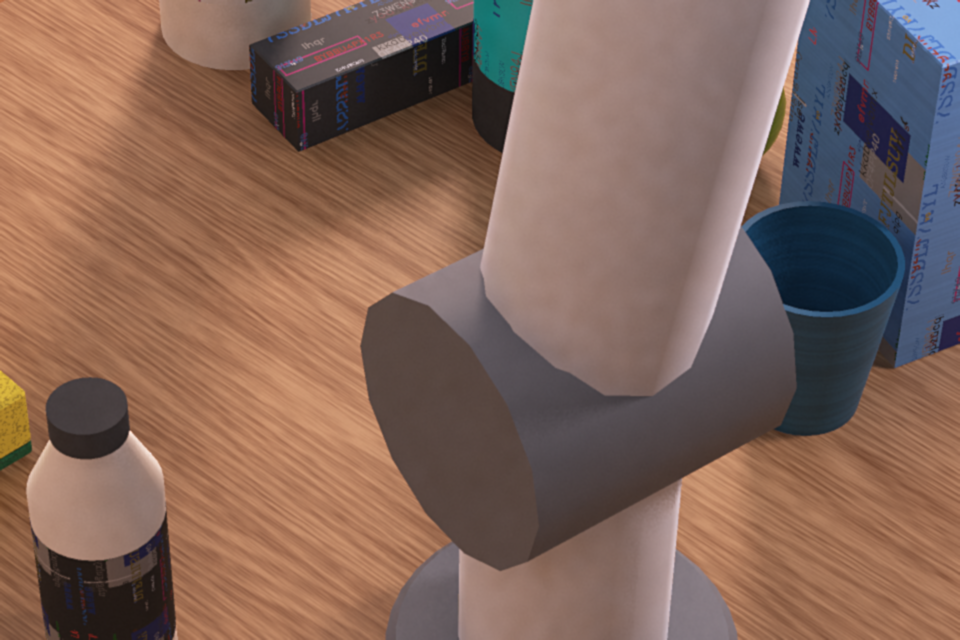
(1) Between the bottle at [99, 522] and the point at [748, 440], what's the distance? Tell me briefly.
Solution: Best guess: 0.8ft.
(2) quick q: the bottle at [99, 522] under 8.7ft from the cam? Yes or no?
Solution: yes
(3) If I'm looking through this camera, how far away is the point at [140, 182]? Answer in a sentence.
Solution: The depth is 4.5ft.
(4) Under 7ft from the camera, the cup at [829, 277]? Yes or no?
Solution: yes
